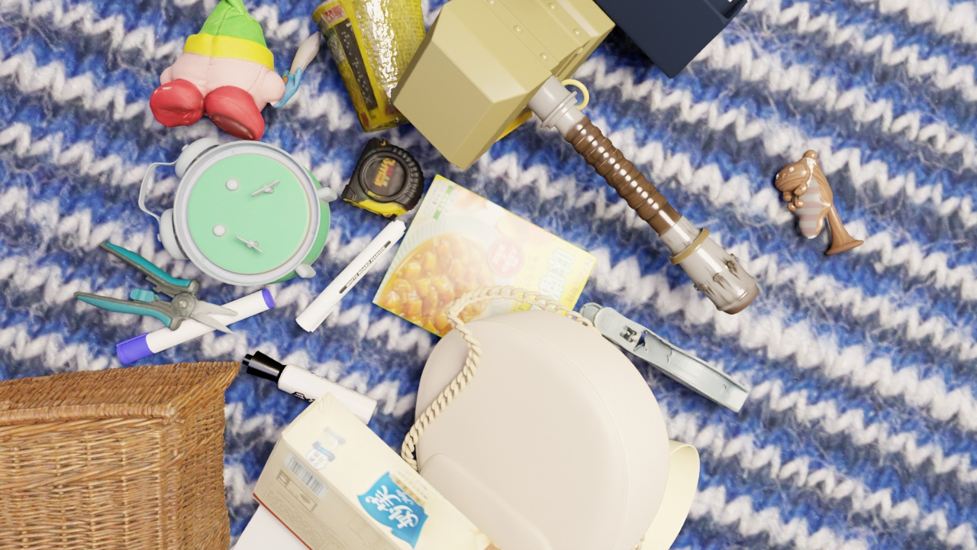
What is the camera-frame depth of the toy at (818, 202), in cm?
65.7
